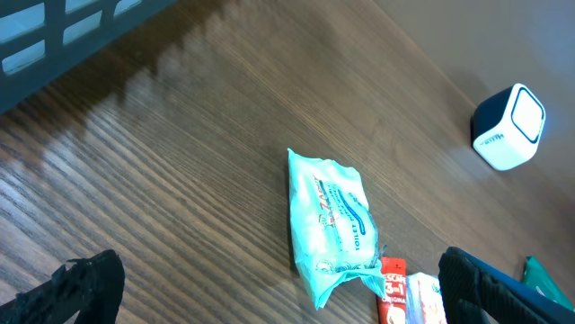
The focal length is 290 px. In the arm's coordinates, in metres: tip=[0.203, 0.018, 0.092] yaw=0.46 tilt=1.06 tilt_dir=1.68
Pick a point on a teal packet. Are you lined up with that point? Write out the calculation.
Teal packet: at (334, 229)
Going straight down, the gripper lands at: (192, 291)
Gap right in the image ≈ 0.084 m
Gap up in the image ≈ 0.042 m
Image right, in the arm's axes = (cos(yaw), sin(yaw)) = (cos(0.46), sin(0.46)) = (0.896, 0.444)
Image up, in the arm's axes = (-sin(yaw), cos(yaw)) = (-0.444, 0.896)
Move = gap right * image right + gap up * image up = 0.084 * (0.896, 0.444) + 0.042 * (-0.444, 0.896) = (0.057, 0.075) m
New position = tip + move = (0.203, 0.018) + (0.057, 0.075) = (0.260, 0.093) m
Length of the move = sqrt(0.057^2 + 0.075^2) = 0.094 m
Lined up (within 0.02 m)? 0.094 >= 0.02, so no
